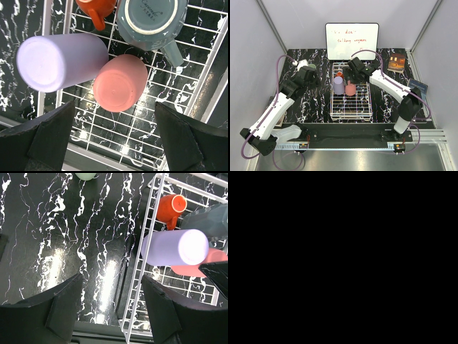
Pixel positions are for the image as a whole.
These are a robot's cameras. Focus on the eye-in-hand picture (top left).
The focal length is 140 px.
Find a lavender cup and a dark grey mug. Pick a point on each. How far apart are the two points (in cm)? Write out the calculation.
Lavender cup: pixel (61, 60), depth ≈ 14.1 cm
Dark grey mug: pixel (151, 21), depth ≈ 13.0 cm
Offset across the image ≈ 9.5 cm
Depth offset = 14.1 - 13.0 = 1.1 cm
Total distance = √(offset across the image² + depth offset²) = √(9.5² + 1.1²) = 9.6 cm
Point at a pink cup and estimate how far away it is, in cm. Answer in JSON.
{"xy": [119, 83], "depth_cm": 15.7}
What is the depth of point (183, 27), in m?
0.26
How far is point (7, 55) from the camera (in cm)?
35.9
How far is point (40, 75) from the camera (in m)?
0.15
